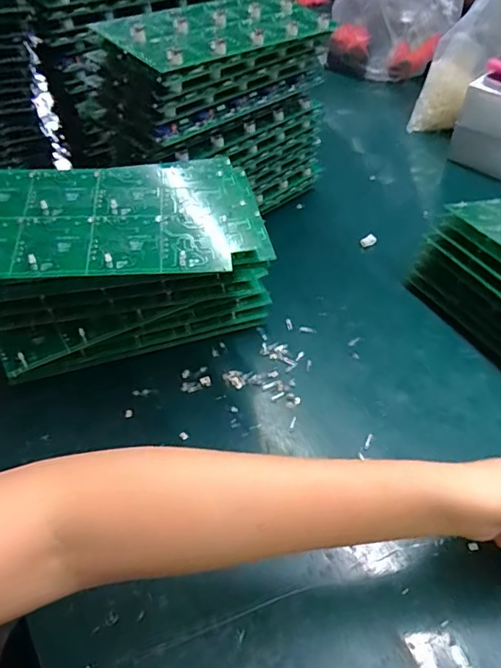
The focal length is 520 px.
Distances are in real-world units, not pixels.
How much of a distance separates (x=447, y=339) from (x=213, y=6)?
40.4 centimetres

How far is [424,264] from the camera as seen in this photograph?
1.756 feet

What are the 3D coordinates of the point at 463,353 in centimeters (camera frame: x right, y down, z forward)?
(20.3, 1.9, 48.5)

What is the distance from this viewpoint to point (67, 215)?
36.6 centimetres

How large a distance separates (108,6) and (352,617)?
0.61 m

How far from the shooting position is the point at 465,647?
12.27 inches

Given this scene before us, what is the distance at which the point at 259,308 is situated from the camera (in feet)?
1.61

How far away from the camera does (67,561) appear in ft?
0.79

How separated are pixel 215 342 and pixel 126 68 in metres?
0.25

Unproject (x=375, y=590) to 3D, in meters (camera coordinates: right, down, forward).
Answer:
(0.083, 0.169, 0.340)

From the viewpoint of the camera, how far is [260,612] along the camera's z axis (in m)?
0.33

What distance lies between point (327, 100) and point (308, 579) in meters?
0.94

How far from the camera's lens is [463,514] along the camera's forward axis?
10.33 inches

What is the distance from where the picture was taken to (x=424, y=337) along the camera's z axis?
19.38 inches

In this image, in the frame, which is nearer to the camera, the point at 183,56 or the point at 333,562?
the point at 333,562

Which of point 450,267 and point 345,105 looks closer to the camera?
point 450,267

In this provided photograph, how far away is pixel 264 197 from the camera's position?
61.6 cm

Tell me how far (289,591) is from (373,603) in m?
0.06

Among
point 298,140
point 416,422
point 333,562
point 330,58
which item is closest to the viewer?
point 333,562

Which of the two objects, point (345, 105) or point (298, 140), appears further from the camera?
point (345, 105)

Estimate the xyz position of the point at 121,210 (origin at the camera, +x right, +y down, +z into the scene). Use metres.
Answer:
(-0.089, -0.087, 0.367)

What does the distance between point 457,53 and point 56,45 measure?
54.8 centimetres

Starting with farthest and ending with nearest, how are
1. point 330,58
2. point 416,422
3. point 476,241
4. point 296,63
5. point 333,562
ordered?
point 330,58 → point 296,63 → point 476,241 → point 416,422 → point 333,562
